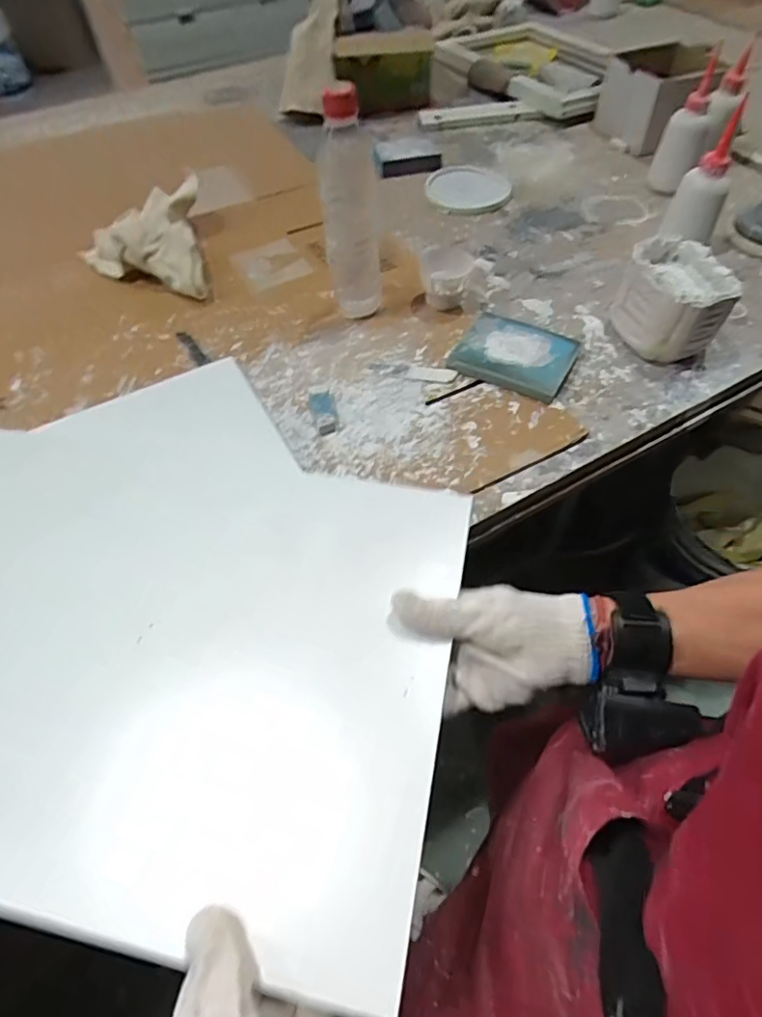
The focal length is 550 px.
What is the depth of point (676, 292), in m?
0.55
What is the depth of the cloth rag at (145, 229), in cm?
70.8
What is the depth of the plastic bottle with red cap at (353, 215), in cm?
57.5
